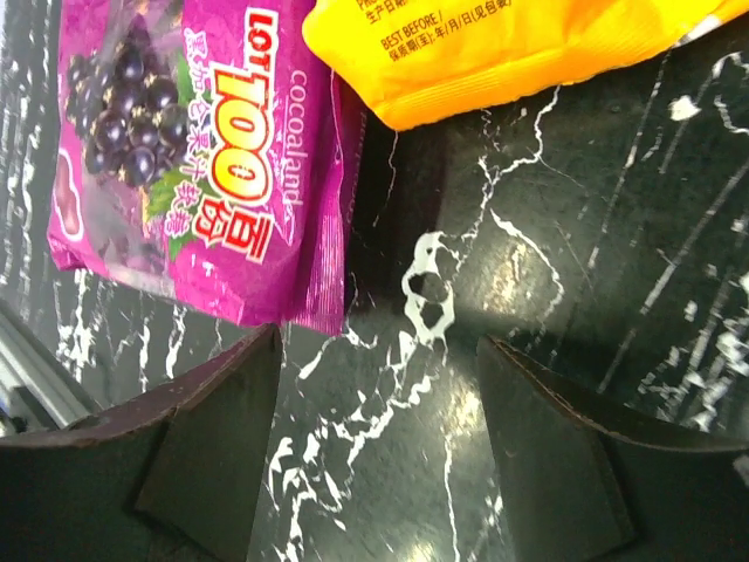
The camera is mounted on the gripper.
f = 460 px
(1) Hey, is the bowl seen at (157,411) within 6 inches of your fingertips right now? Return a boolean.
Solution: I can't tell, because I don't see any bowl.
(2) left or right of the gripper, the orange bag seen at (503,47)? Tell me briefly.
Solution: To reach the orange bag seen at (503,47), the hand has to go right.
